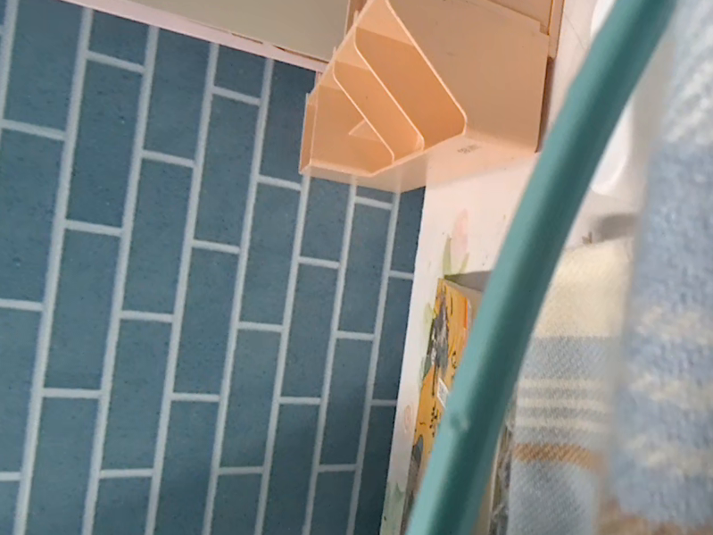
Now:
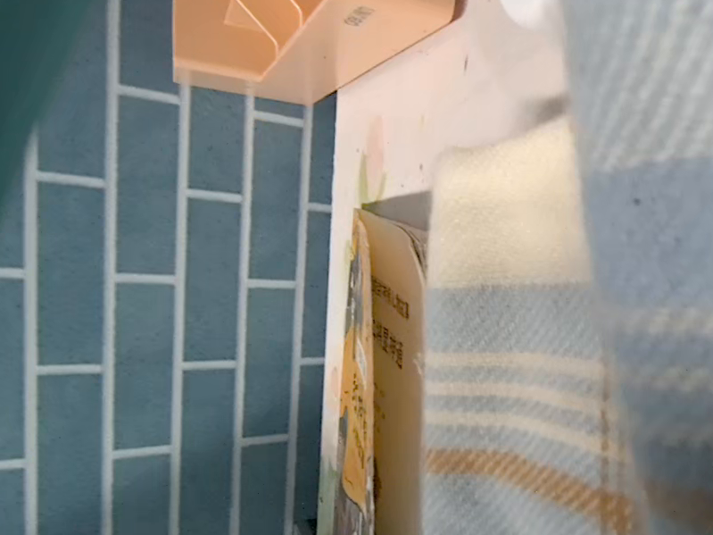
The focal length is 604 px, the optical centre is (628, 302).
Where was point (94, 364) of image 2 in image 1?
[213, 394]
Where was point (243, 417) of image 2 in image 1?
[321, 447]
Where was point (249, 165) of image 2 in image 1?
[347, 239]
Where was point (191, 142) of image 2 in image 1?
[306, 220]
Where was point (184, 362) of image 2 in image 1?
[281, 397]
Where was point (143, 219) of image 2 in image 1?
[264, 279]
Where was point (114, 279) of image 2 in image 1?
[237, 326]
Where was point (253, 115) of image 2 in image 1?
[354, 200]
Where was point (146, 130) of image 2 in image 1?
[274, 210]
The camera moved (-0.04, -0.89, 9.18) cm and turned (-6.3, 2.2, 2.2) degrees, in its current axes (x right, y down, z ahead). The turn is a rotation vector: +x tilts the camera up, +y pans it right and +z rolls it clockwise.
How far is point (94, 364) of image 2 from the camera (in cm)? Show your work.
Match in image 1: (213, 394)
Lens distortion: small
With the camera's turn undone = (213, 394) rotated by (6.3, -2.2, -2.2) degrees = (186, 345)
Shift in x = 186 - 94 = 92 px
Pixels from centre = 186 - 628 = -442 px
Depth = (focal length * move right - pixels from centre * move ahead) / shift = (604 * (-0.04) - (-442) * 9.18) / 92 = (-24.16 - (-4057.56)) / 92 = 4033.4 / 92 = 43.8 cm
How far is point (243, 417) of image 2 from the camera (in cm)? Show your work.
Match in image 1: (321, 447)
Lens distortion: small, but non-square pixels can throw off triangulation
Estimated depth: about 50.4 cm
